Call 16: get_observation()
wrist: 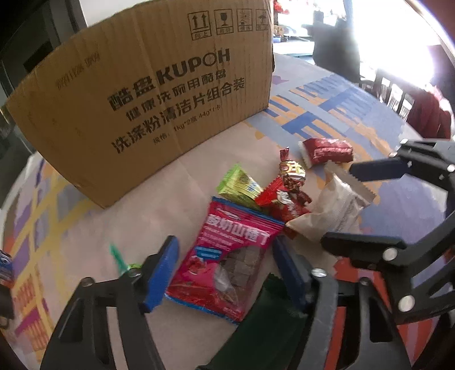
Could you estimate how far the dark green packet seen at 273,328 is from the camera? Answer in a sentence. The camera is separated from the dark green packet seen at 273,328 by 0.083 m.
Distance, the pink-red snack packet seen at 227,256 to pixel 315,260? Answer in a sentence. Taking depth into account, the pink-red snack packet seen at 227,256 and pixel 315,260 are 0.064 m apart.
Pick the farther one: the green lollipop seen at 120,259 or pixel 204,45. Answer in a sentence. Measured from the camera, the farther of the green lollipop seen at 120,259 and pixel 204,45 is the green lollipop seen at 120,259.
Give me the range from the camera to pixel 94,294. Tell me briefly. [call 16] The range from the camera to pixel 94,294 is 0.054 m.
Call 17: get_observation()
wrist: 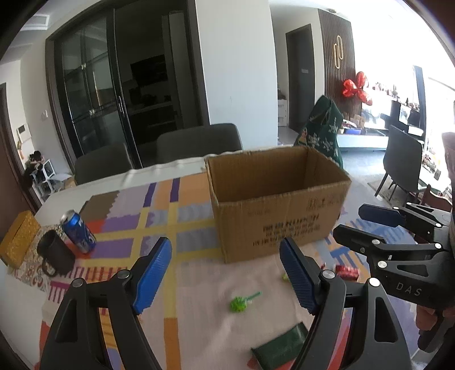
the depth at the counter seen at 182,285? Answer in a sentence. The scene depth at the counter seen at 182,285 is 0.270 m.
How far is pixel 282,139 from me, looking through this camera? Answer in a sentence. In this image, the depth of pixel 282,139 is roughly 2.759 m.
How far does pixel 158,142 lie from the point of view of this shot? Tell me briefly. From the lens, pixel 158,142 is about 0.673 m away.
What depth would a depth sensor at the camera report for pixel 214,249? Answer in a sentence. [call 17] From where the picture was taken, pixel 214,249 is about 0.329 m away.
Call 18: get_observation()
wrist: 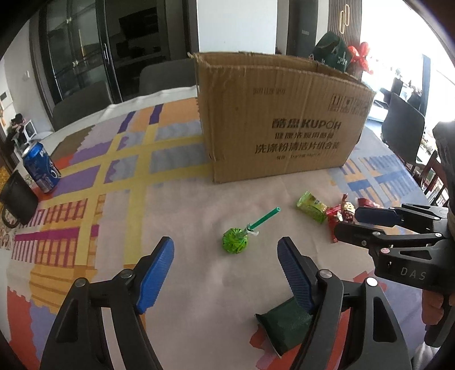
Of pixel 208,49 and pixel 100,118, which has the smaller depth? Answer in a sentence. Between pixel 208,49 and pixel 100,118, the one more in the foreground is pixel 100,118.
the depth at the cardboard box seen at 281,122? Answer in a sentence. Relative to the camera, the cardboard box seen at 281,122 sits at a depth of 0.163 m.
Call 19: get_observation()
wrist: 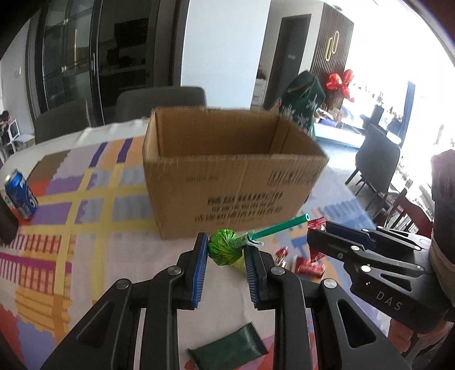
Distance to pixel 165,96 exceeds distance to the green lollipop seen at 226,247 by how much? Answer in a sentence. With the green lollipop seen at 226,247 set to zero depth, pixel 165,96 sits at 0.448 m.
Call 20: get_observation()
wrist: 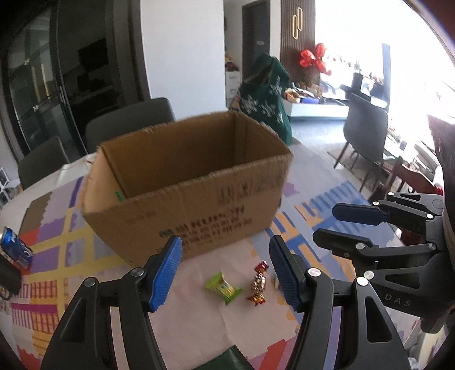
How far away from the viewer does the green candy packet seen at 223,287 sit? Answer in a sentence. By my estimate, the green candy packet seen at 223,287 is 0.199 m from the camera.
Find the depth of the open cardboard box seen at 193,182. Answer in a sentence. The distance between the lens and the open cardboard box seen at 193,182 is 0.142 m.
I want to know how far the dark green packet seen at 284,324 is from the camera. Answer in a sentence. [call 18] The dark green packet seen at 284,324 appears at a camera distance of 0.112 m.
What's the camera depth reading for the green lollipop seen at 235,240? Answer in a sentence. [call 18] The camera's distance to the green lollipop seen at 235,240 comes out to 0.157 m.
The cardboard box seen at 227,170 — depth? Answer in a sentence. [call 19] From where the picture was taken, the cardboard box seen at 227,170 is about 0.170 m away.
